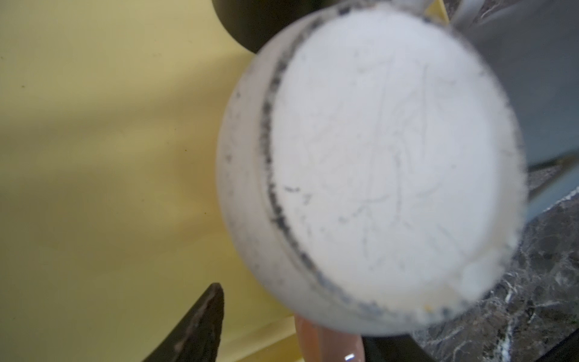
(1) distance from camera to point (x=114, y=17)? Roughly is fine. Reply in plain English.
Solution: It's roughly 5 inches from the lens.
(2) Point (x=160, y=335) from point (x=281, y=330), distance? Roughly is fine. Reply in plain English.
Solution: Approximately 3 inches.
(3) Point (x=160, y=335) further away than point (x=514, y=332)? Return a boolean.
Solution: False
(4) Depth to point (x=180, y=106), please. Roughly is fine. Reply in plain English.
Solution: 5 inches from the camera.
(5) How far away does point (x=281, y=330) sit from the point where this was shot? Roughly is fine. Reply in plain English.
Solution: About 5 inches from the camera.
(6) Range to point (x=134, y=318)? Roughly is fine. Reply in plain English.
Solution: Looks like 4 inches.
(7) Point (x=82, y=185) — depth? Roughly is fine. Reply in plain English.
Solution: Looks like 4 inches.
